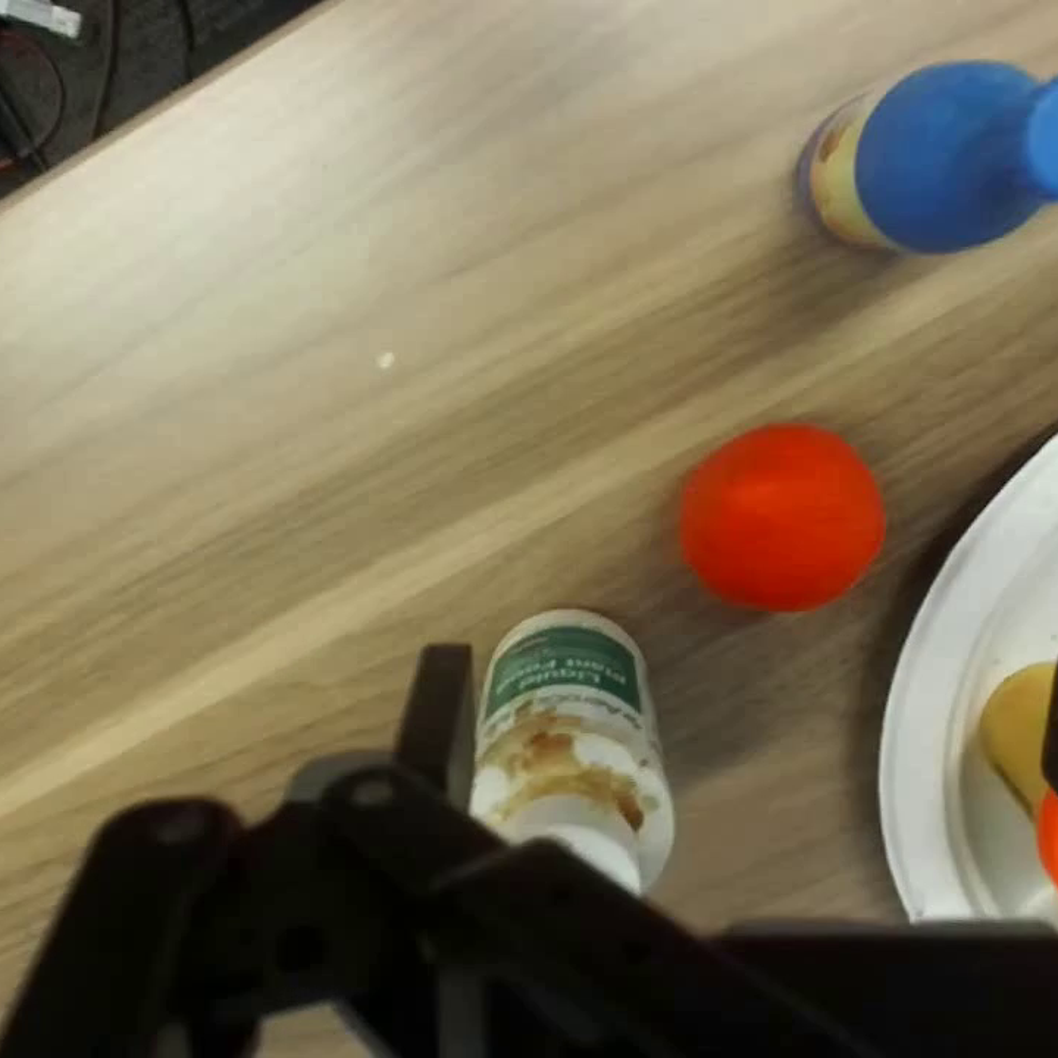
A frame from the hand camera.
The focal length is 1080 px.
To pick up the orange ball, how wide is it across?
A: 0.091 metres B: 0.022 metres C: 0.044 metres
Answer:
C
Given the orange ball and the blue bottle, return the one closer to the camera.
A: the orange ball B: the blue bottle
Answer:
B
